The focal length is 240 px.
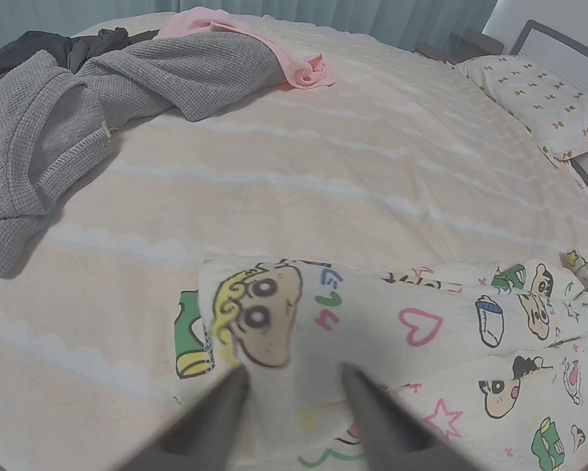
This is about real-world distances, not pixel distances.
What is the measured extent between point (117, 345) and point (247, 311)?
0.289 feet

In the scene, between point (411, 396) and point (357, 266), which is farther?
point (357, 266)

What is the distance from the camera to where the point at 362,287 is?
0.112 m

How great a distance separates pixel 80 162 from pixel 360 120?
0.301 m

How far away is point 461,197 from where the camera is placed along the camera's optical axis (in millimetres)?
227

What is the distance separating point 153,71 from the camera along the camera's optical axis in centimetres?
18.9

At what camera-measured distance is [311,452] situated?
0.079 meters

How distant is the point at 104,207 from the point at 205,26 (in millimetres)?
287

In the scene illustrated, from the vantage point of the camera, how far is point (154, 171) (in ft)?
0.608

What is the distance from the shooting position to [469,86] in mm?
658

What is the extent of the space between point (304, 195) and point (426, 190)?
0.416ft

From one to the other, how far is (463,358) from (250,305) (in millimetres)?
115

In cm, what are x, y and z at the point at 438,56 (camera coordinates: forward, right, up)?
(102.0, 78.6, 98.0)

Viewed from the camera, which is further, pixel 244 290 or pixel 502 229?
pixel 502 229

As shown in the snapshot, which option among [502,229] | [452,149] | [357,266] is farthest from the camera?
[452,149]

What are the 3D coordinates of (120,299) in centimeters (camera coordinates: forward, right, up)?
(12.0, -10.1, -3.7)

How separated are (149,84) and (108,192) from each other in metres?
0.119

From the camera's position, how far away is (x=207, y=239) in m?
0.149

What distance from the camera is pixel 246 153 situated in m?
0.208

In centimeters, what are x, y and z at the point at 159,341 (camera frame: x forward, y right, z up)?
(11.2, -7.2, -5.6)

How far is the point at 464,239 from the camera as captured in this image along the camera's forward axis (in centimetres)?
18.6

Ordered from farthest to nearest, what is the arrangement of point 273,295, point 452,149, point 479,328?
point 452,149 > point 479,328 > point 273,295

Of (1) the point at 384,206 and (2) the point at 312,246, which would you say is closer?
(2) the point at 312,246
